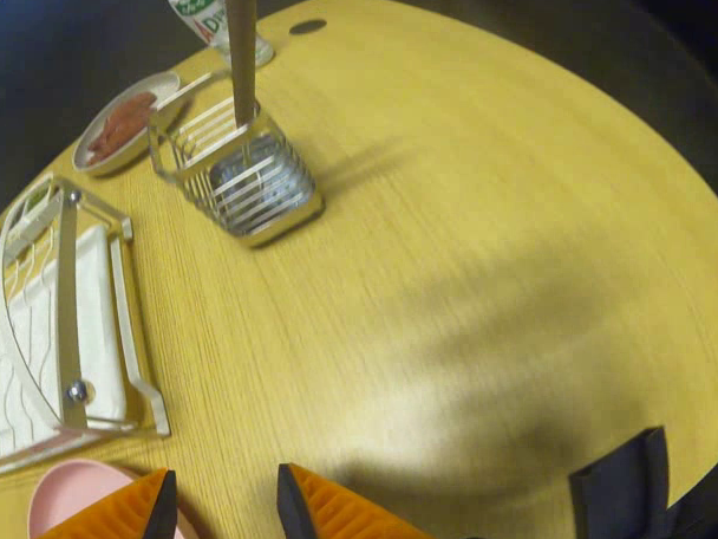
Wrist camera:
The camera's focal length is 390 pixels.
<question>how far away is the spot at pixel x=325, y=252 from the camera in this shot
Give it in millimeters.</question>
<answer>Depth: 253 mm.</answer>
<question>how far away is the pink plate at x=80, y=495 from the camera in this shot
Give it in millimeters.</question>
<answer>Depth: 189 mm.</answer>
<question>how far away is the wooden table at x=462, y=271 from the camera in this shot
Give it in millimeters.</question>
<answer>Depth: 219 mm.</answer>
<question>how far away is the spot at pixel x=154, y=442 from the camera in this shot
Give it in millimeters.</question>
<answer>Depth: 210 mm.</answer>
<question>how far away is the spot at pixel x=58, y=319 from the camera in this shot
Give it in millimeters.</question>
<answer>Depth: 184 mm.</answer>
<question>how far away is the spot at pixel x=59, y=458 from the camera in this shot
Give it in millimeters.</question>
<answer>Depth: 219 mm.</answer>
